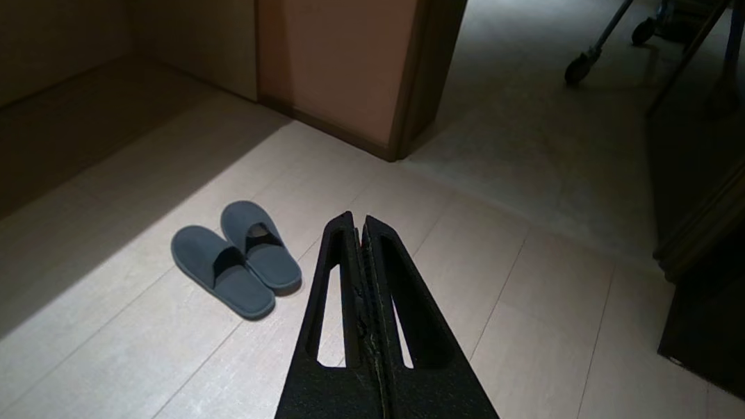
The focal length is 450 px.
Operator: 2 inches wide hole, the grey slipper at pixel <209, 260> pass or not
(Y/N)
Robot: N
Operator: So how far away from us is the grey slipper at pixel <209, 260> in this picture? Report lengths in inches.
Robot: 34.6 inches
